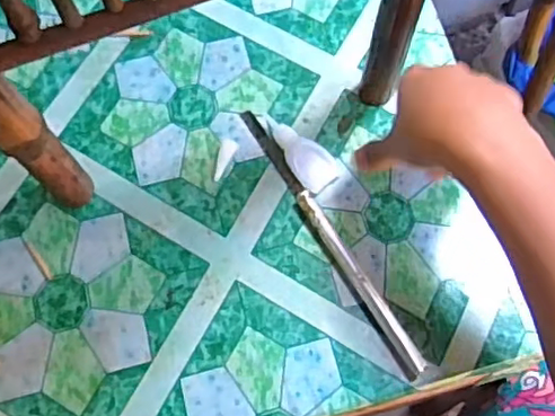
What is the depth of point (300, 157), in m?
0.51
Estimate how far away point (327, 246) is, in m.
0.49
